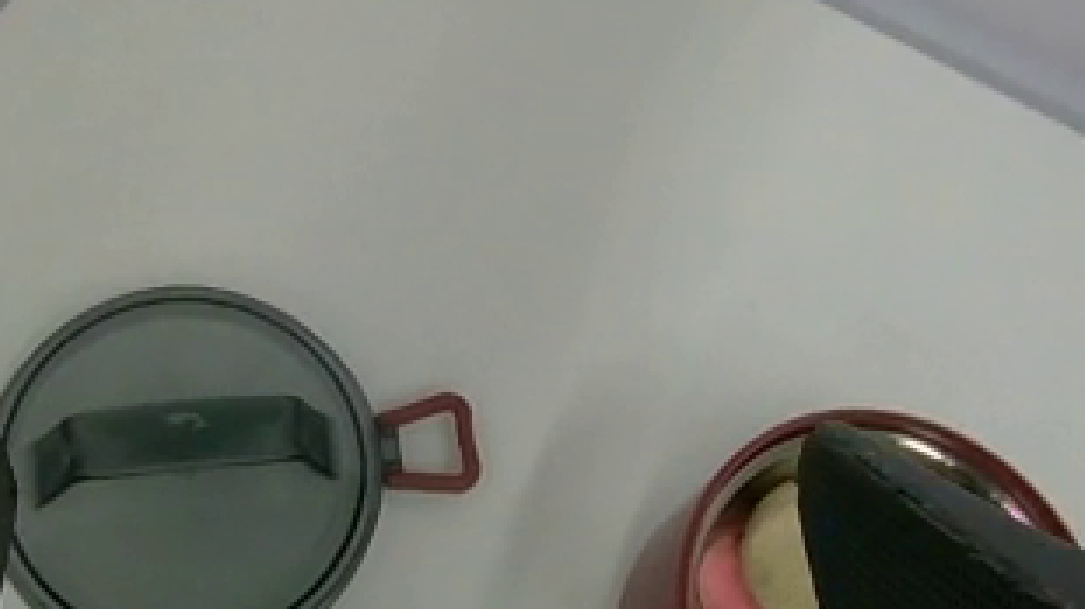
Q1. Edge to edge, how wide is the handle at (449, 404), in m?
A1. Roughly 0.035 metres.

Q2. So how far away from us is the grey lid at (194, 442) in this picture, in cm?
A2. Roughly 46.6 centimetres.

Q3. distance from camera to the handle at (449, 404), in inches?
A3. Roughly 20.8 inches.

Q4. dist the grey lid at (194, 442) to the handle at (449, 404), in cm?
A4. Roughly 10.9 centimetres.

